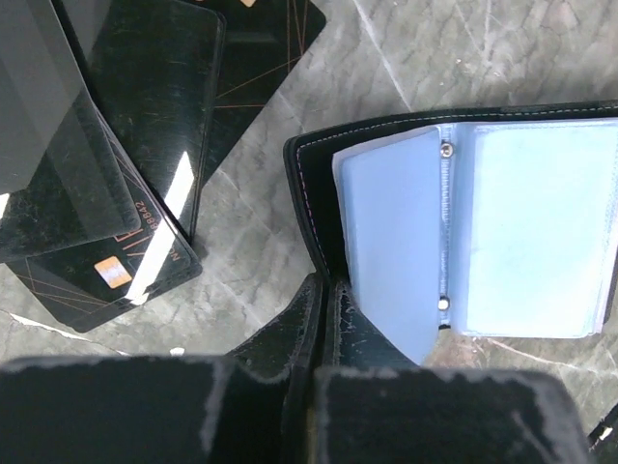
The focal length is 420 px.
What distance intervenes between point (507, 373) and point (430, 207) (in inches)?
5.05

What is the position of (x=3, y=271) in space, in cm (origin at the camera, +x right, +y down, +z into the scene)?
(-11.0, 1.4, 16.1)

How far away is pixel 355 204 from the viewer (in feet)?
0.415

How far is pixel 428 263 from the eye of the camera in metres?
0.163

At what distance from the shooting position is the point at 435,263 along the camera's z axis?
16.7 cm

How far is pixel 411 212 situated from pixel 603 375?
0.624 ft

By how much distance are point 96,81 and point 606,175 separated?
0.585 feet

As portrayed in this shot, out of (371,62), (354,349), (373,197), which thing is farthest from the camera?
(371,62)

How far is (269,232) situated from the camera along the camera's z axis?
171mm

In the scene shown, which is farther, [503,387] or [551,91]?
[551,91]

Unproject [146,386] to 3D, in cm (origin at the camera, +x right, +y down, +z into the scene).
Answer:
(-1.3, 1.2, 3.4)

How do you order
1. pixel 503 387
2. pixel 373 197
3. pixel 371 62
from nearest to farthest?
pixel 503 387
pixel 373 197
pixel 371 62

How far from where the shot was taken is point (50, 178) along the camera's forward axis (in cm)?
14.2

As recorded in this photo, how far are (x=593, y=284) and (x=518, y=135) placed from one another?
7.1 centimetres

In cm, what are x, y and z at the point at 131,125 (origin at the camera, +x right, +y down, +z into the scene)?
(-5.9, -3.6, 14.6)

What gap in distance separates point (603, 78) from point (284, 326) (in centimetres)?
17.4

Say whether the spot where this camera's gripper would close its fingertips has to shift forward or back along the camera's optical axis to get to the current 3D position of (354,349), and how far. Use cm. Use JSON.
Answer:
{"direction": "back", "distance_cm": 6.7}

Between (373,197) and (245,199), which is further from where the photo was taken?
(245,199)

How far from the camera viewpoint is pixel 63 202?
0.146 m

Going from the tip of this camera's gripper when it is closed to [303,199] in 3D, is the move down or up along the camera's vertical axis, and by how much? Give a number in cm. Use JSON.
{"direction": "up", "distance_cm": 2.9}

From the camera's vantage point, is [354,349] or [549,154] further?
[549,154]

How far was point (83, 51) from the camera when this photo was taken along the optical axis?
0.447ft

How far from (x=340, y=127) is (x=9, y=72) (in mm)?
100

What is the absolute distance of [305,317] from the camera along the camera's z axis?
0.334 ft

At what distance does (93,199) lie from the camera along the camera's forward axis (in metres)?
0.146

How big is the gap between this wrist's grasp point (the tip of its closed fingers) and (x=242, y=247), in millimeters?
43

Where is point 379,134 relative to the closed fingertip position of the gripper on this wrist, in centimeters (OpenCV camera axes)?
(1.8, -5.3, 0.0)
